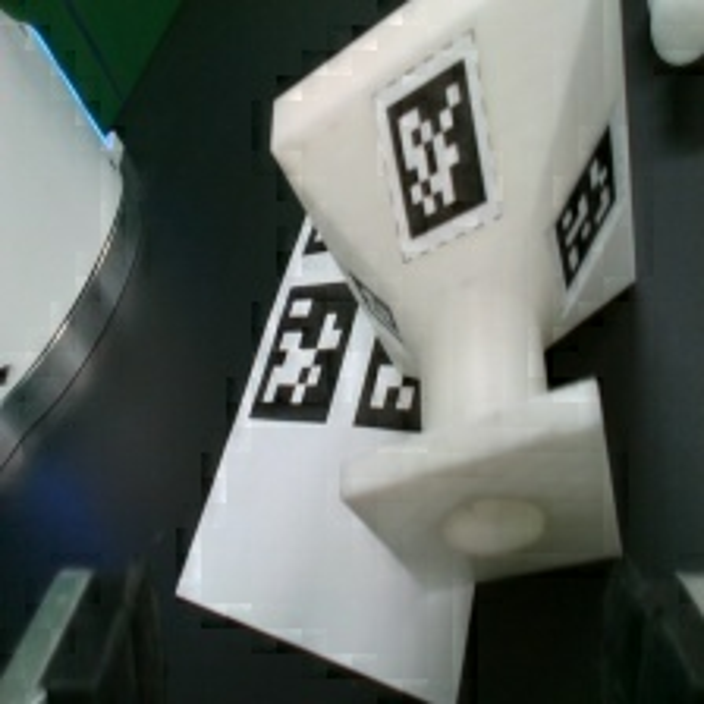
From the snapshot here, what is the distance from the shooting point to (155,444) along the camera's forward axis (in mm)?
270

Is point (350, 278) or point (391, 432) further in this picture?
point (391, 432)

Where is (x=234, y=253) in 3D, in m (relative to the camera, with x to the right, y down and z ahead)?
(-0.077, -0.033, 0.311)

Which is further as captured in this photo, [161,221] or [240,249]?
[161,221]

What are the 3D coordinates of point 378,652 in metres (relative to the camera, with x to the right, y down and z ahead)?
(0.007, 0.055, 0.159)

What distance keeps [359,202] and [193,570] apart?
0.134 metres

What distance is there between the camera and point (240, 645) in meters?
0.187

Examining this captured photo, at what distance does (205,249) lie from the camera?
1.093 feet

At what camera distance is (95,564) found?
254mm

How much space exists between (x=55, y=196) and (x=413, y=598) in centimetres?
31.5

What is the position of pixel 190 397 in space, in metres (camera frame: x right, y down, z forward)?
(-0.091, 0.016, 0.272)

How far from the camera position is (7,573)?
0.296 meters

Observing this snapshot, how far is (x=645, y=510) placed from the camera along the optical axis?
136mm

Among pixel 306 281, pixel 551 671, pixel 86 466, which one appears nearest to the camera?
pixel 551 671

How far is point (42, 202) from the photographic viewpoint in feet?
1.124

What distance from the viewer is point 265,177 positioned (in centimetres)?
33.1

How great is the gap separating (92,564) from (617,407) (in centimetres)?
24.4

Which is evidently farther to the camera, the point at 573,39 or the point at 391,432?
the point at 391,432

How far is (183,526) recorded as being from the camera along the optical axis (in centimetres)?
23.1

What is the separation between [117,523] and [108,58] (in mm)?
430

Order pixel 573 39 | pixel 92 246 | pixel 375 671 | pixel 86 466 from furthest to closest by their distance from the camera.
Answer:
pixel 92 246, pixel 86 466, pixel 375 671, pixel 573 39

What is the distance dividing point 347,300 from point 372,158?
11.0 centimetres

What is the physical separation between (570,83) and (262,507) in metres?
0.150
